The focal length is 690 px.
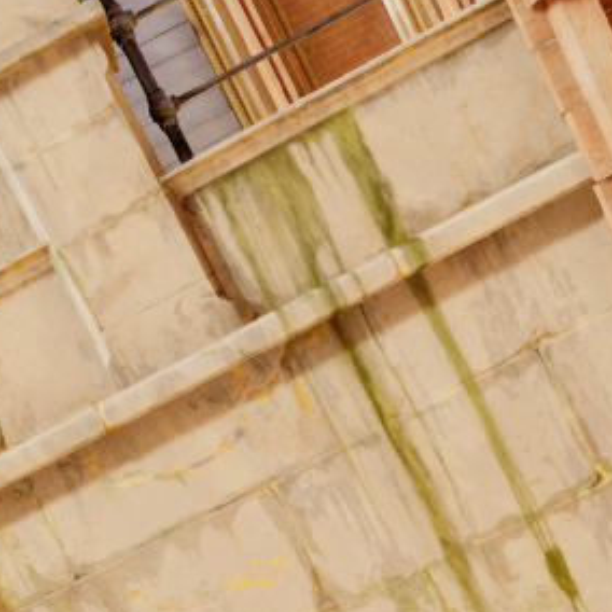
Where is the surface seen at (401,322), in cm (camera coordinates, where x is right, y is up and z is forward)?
(36, -9, 289)

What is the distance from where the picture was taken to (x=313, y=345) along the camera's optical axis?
2.82 metres

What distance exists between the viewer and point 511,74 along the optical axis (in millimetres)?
3004

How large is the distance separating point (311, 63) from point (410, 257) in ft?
22.5

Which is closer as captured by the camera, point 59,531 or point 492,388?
point 59,531

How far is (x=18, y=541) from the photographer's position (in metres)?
2.57

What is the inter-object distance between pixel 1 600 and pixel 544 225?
105 inches

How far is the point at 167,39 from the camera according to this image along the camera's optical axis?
8452mm

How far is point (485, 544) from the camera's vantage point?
2897 millimetres

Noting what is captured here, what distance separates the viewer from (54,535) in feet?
8.52

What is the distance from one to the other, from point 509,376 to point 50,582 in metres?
2.05

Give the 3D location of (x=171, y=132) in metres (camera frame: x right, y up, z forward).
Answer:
(-0.56, 0.67, 2.84)

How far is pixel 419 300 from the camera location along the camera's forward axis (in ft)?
9.52

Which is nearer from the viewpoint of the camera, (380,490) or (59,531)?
(59,531)

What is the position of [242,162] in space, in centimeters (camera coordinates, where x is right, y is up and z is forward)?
(-27, 54, 280)

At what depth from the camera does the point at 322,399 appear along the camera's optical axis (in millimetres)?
2816

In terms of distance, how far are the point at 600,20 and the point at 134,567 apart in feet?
8.59

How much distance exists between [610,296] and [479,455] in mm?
797

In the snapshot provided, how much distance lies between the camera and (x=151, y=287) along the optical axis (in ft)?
8.76

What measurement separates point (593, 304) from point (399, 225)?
83cm

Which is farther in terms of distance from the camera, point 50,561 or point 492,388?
point 492,388
